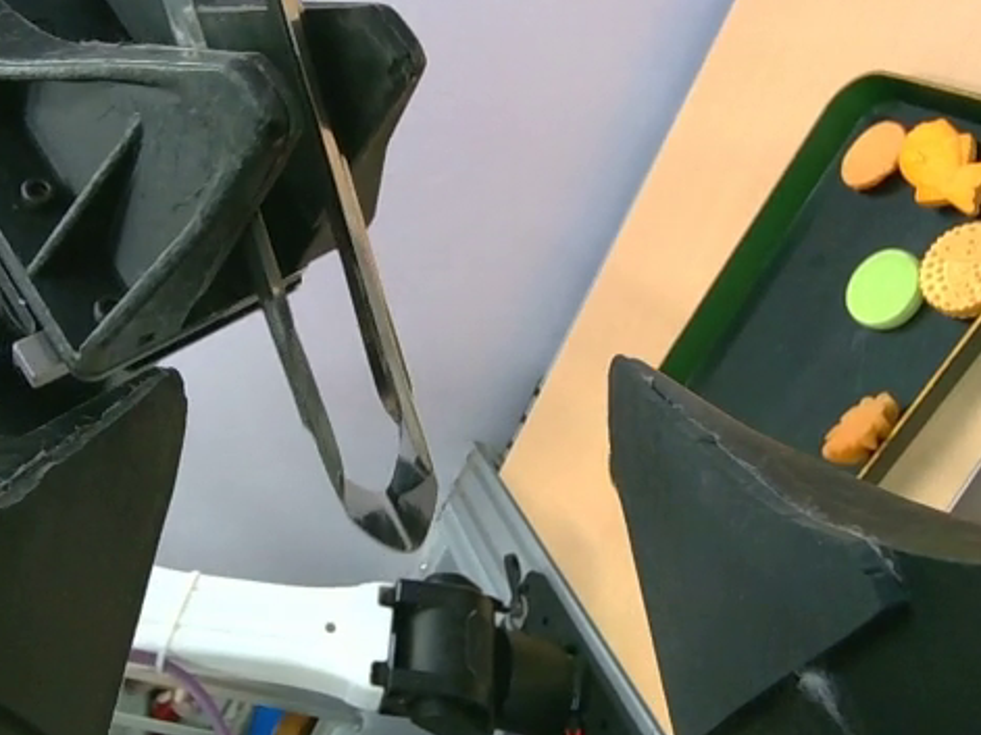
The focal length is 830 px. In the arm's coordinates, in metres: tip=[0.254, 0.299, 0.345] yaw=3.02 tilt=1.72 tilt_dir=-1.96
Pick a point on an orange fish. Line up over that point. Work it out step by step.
Orange fish: pixel (940, 165)
Going straight down, the gripper lands at: (394, 383)
Offset right in the picture ≈ 0.062 m
Offset up in the picture ≈ 0.273 m
Picture right, in the arm's axes = (cos(yaw), sin(yaw)) = (cos(3.02), sin(3.02)) = (-0.993, 0.121)
Picture up, in the arm's axes = (-sin(yaw), cos(yaw)) = (-0.121, -0.993)
Move = offset right × picture right + offset up × picture up = 0.062 × (-0.993, 0.121) + 0.273 × (-0.121, -0.993) = (-0.095, -0.264) m
Target = tip + move = (0.254, 0.299) + (-0.095, -0.264) = (0.159, 0.035) m
Distance to move = √((-0.095)² + (-0.264)²) = 0.281 m
Already lined up (within 0.02 m)? 0.281 ≥ 0.02, so no
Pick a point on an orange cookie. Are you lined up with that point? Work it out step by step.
Orange cookie: pixel (869, 161)
Going straight down, the gripper lands at: (394, 383)
Offset right in the picture ≈ 0.041 m
Offset up in the picture ≈ 0.323 m
Picture right, in the arm's axes = (cos(yaw), sin(yaw)) = (cos(3.02), sin(3.02)) = (-0.993, 0.121)
Picture up, in the arm's axes = (-sin(yaw), cos(yaw)) = (-0.121, -0.993)
Move = offset right × picture right + offset up × picture up = 0.041 × (-0.993, 0.121) + 0.323 × (-0.121, -0.993) = (-0.080, -0.316) m
Target = tip + move = (0.254, 0.299) + (-0.080, -0.316) = (0.174, -0.017) m
Distance to move = √((-0.080)² + (-0.316)²) = 0.326 m
Lined up (within 0.02 m)? 0.326 ≥ 0.02, so no
